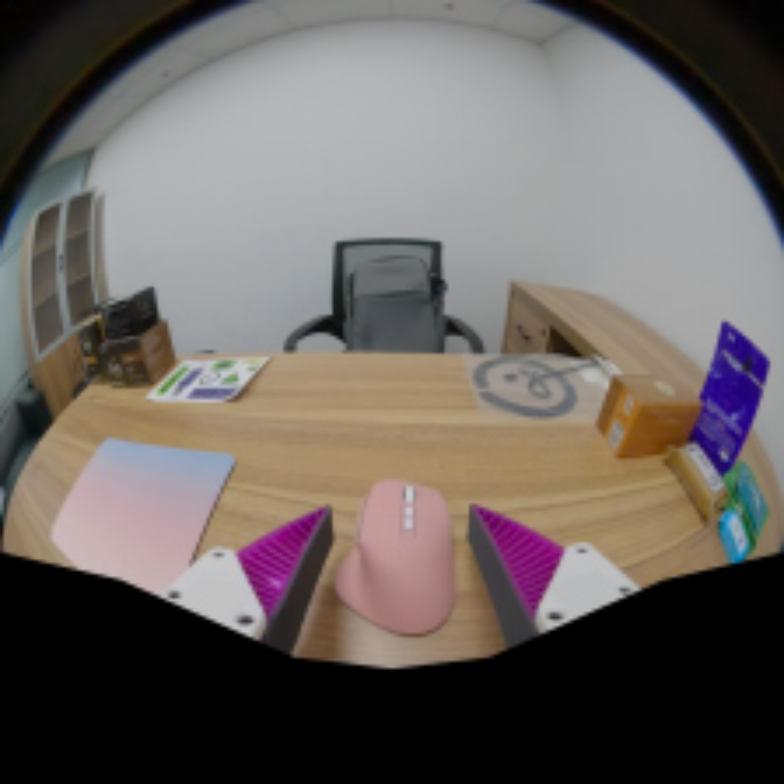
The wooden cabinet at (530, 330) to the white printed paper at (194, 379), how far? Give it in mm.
965 mm
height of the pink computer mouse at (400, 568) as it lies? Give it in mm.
39 mm
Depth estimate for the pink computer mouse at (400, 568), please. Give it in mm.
161 mm
